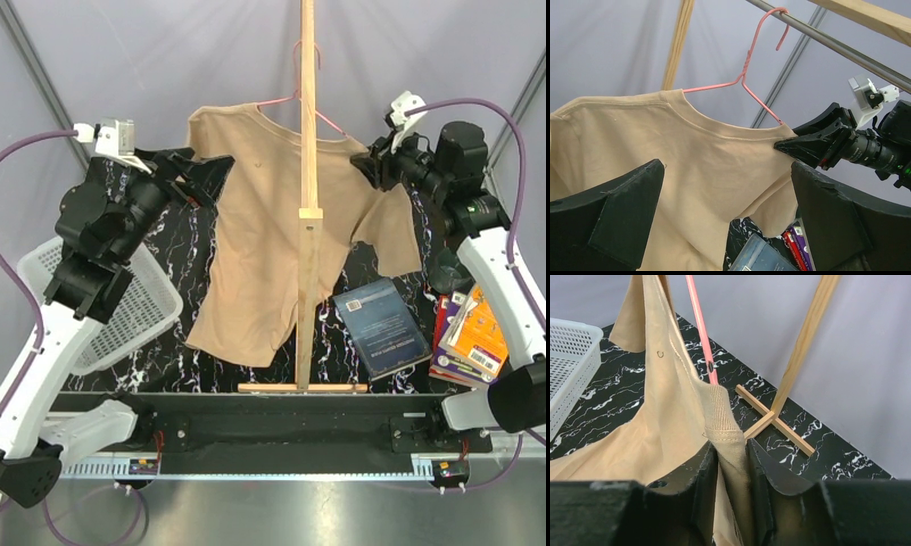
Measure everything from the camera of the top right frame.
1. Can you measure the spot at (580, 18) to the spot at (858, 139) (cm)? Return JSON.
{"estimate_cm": 55.2}
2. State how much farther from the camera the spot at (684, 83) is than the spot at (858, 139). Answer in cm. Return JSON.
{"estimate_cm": 34.2}
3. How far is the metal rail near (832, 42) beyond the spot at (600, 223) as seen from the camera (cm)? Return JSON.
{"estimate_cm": 12.5}
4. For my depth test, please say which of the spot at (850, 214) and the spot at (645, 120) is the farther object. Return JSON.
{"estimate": "spot at (645, 120)"}
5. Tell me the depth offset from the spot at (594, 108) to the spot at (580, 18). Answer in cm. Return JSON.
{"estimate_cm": 12.5}
